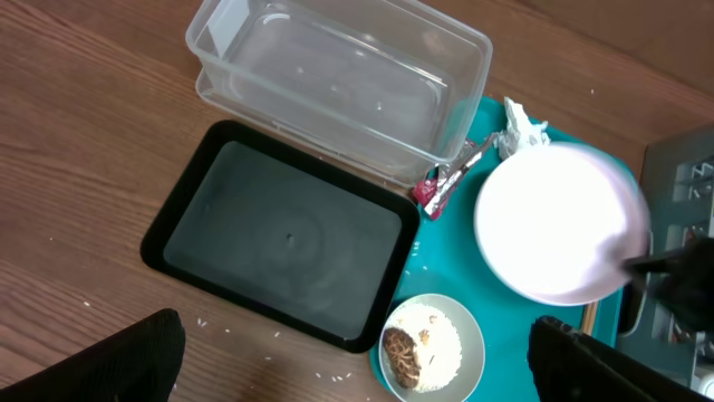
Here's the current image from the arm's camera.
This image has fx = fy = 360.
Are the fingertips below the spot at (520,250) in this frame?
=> yes
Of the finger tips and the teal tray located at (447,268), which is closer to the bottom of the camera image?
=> the finger tips
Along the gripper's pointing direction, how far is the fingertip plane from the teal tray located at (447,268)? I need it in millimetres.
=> approximately 307mm
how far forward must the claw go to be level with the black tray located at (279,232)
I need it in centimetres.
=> approximately 30.0cm
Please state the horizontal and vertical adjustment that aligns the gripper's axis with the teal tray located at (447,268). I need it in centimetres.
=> right 11.5cm / down 20.6cm
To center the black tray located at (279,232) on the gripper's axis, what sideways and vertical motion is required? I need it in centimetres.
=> left 9.3cm / down 15.0cm
